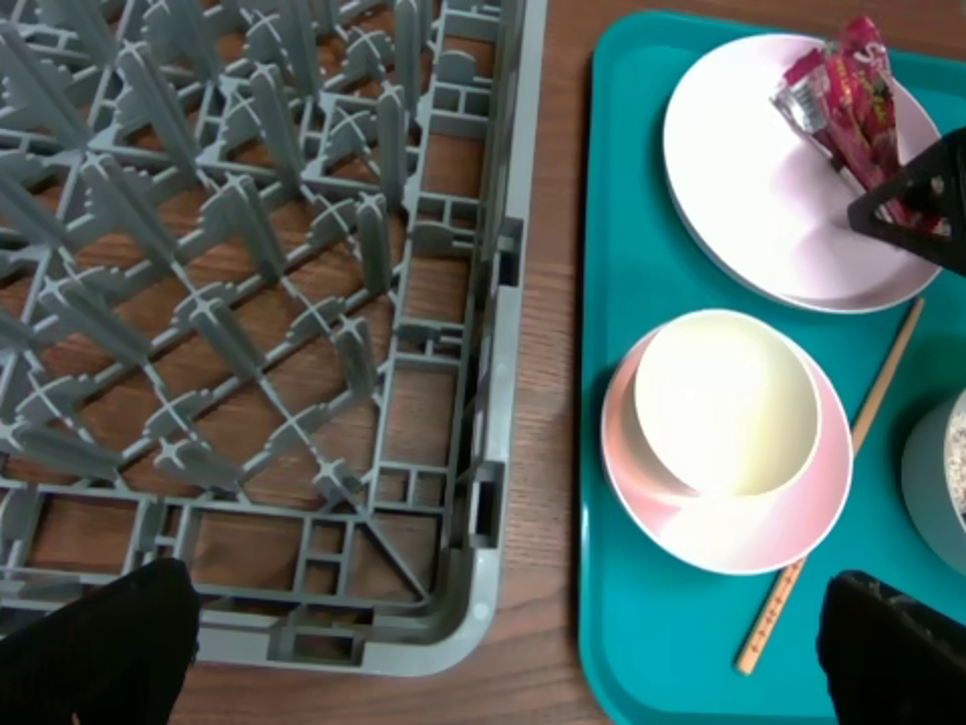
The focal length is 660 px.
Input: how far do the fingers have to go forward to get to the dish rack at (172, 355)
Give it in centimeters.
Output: 21.1 cm
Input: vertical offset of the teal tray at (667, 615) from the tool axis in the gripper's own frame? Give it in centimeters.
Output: 17.5 cm down
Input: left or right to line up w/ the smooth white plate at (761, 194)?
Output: right
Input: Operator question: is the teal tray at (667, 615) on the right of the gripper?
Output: yes
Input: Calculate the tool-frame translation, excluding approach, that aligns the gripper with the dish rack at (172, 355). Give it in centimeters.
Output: 16.2 cm left, 6.2 cm down
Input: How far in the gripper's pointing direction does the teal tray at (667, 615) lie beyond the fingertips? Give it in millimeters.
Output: 159 mm
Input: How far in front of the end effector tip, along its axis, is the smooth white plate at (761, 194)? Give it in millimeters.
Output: 321 mm
